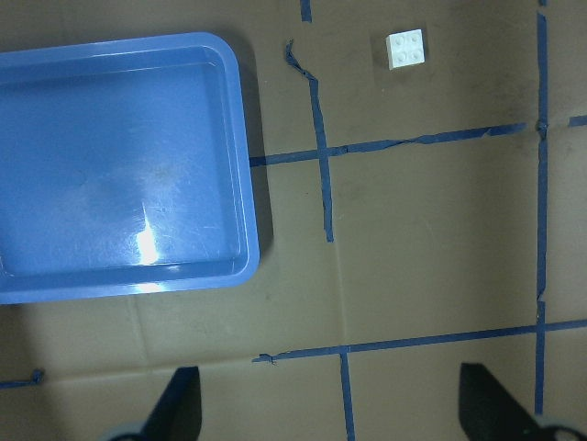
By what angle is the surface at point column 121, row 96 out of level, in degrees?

roughly 0 deg

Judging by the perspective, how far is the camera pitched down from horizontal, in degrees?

roughly 76 deg

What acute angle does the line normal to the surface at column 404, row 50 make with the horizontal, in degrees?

roughly 89 deg

